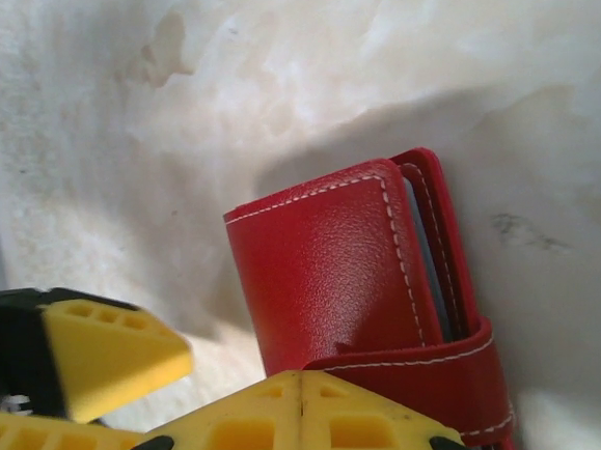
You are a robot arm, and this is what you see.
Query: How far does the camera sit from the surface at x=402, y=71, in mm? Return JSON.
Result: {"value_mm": 103}
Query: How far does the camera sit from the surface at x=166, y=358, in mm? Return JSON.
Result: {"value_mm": 177}
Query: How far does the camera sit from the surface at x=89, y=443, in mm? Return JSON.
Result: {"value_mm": 113}
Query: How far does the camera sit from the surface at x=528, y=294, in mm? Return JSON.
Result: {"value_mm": 91}
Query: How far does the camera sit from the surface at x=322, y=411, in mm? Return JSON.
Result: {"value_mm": 70}
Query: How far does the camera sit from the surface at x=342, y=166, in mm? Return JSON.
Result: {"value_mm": 122}
